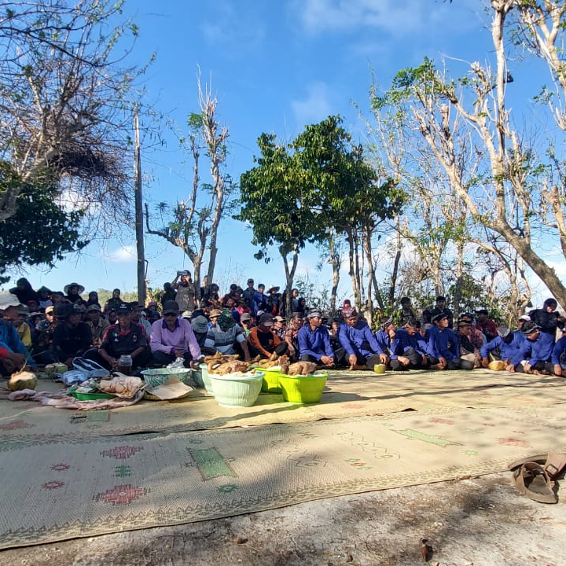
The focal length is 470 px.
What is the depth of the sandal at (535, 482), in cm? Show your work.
Endpoints: (523, 463), (550, 504)
True size ≈ 23.4 cm
Size in pixels = sqrt((550 - 523)^2 + (504 - 463)^2) = 49 px
Depth = focal length * true size / size in pixels = 470 * 23.4 / 49 = 224.4 cm
